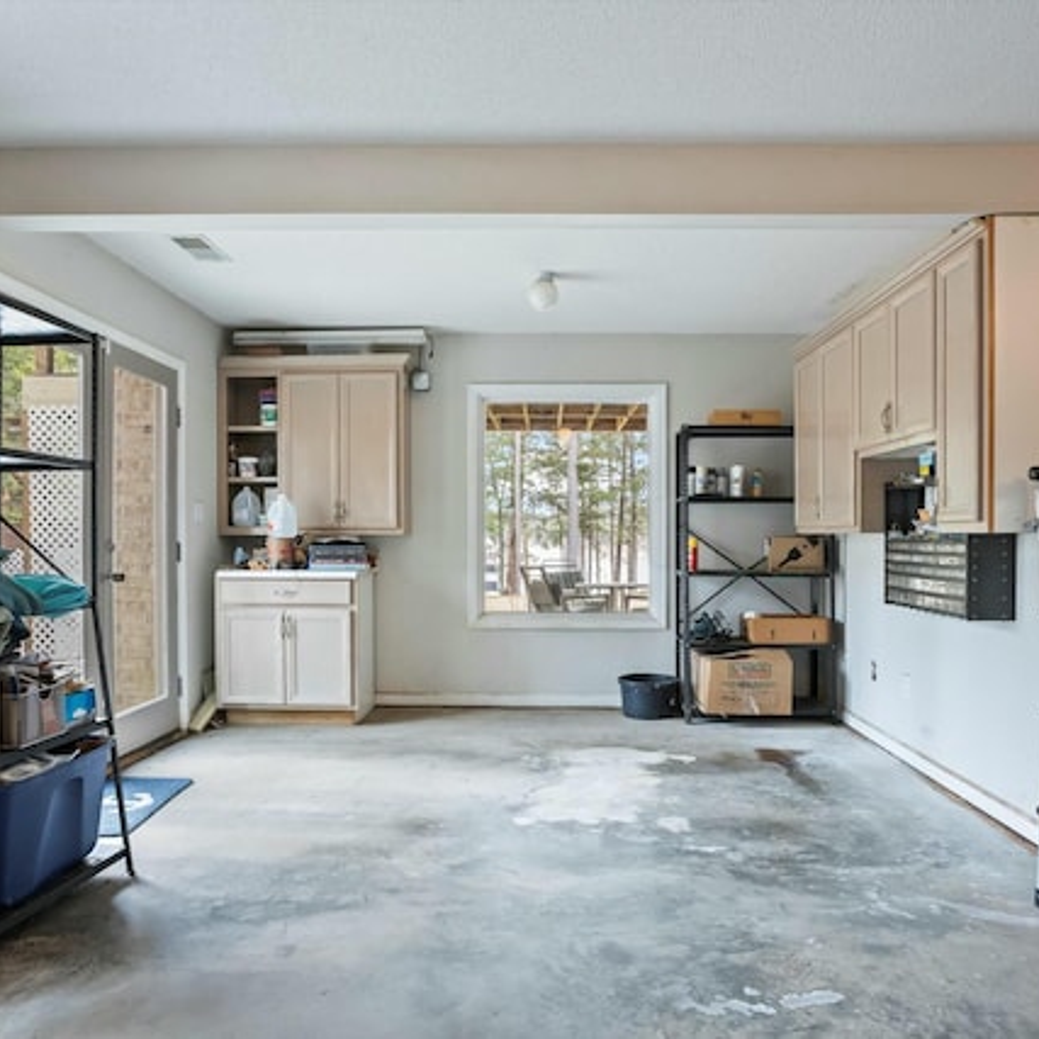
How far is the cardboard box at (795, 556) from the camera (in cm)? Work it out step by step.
Opposite edges: (764, 554), (826, 554)
Physical size ≈ 38.2 cm
Size in pixels = 826 − 764 = 62 px
Focal length ≈ 930 px
Depth = focal length × physical size ÷ size in pixels = 930 × 38.2 ÷ 62 = 573.0 cm
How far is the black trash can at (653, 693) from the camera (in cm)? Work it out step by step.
Opposite edges: (619, 695), (680, 695)
Physical size ≈ 37.2 cm
Size in pixels = 680 − 619 = 61 px
Depth = focal length × physical size ÷ size in pixels = 930 × 37.2 ÷ 61 = 567.1 cm
